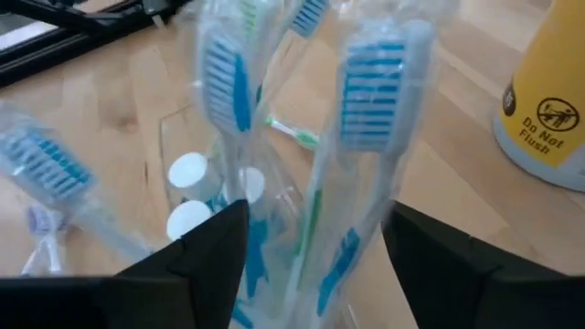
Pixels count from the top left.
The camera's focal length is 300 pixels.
From the camera's viewpoint, the closer of the spot at 214,102 and the spot at 127,85 is the spot at 214,102.
The camera is separated from the spot at 171,75 by 371 millimetres.
The spot at 556,112 lies at roughly 177 millimetres from the camera.
In the real scene, the spot at 127,85 and the spot at 45,191 are separated by 333 millimetres, point to point.
The actual distance between the spot at 59,155 and the spot at 95,77 is close to 381 millimetres.
